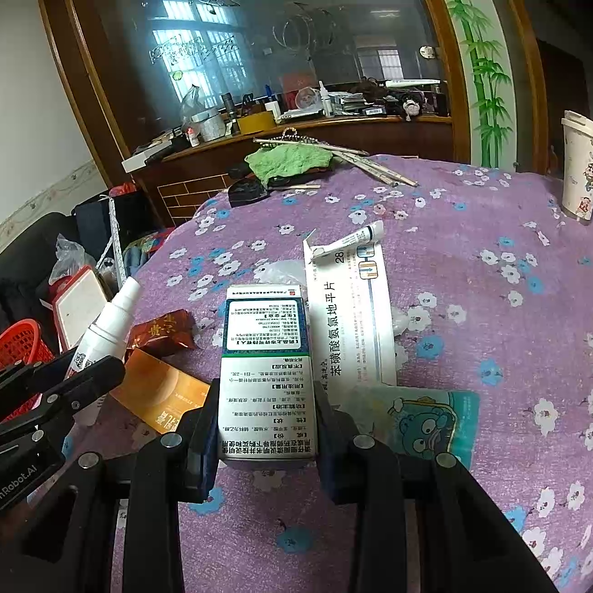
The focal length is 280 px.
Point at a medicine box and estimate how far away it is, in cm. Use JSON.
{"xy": [265, 374], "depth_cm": 10.2}
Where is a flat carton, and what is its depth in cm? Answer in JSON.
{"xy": [354, 319], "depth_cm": 16.1}
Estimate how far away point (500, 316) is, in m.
0.172
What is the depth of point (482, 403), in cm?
13.5
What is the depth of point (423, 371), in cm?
16.7
